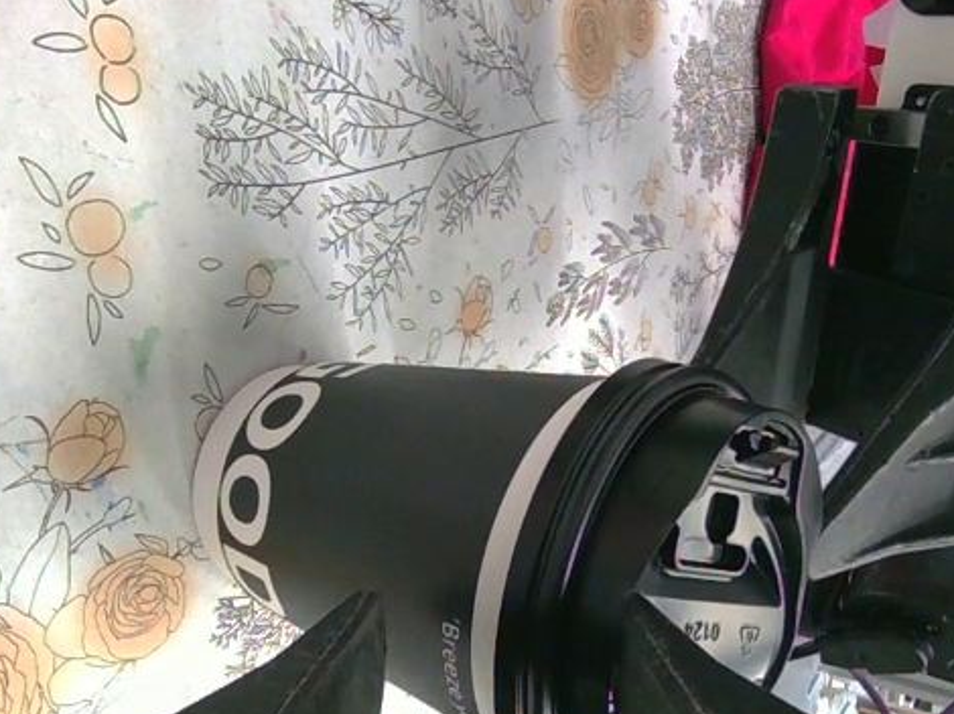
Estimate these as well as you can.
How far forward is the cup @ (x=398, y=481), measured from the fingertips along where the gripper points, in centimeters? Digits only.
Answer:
2.4
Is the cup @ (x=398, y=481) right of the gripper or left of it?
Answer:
left
